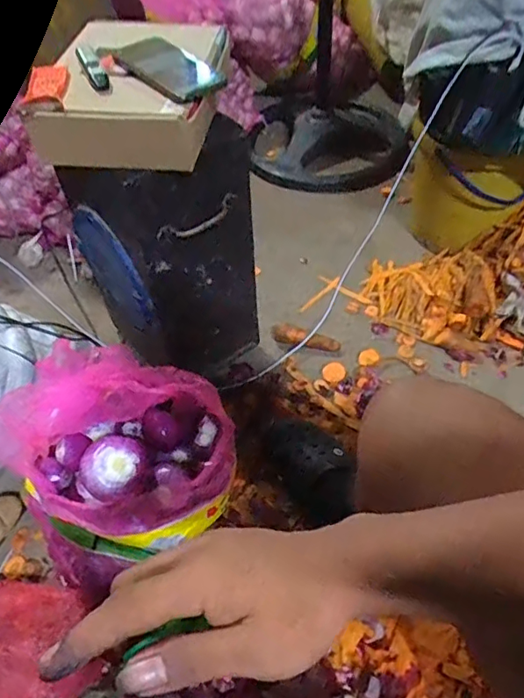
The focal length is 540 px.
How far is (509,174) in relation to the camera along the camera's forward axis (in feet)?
3.38

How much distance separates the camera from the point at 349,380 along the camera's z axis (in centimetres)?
104.8

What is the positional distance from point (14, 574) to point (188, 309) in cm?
49.8

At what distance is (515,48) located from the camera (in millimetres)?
837

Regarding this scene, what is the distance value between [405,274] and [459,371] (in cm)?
25.4

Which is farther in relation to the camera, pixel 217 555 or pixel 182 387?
pixel 182 387

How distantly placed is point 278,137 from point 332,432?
1120mm

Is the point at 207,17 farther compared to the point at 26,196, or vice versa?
the point at 207,17

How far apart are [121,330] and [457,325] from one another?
69.5 cm

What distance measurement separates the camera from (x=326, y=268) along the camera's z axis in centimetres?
123.3

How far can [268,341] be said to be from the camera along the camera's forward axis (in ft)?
3.62

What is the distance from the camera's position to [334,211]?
135.9cm

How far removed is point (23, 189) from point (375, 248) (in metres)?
0.88

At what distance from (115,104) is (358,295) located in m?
0.69

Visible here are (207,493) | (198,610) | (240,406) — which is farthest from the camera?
(240,406)

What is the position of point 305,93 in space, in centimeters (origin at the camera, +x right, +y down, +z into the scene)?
(12.3, -71.5, 152.7)

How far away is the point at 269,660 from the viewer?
255 millimetres

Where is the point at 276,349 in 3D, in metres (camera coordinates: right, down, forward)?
(0.031, 0.002, 1.099)

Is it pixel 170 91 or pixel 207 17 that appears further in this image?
pixel 207 17

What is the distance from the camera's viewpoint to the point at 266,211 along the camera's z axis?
1.28m

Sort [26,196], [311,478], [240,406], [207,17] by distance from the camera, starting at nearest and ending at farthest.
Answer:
[311,478] < [240,406] < [26,196] < [207,17]

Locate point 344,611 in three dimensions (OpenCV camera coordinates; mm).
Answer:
(42, 134, 273)

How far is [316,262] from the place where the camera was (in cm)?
124.9
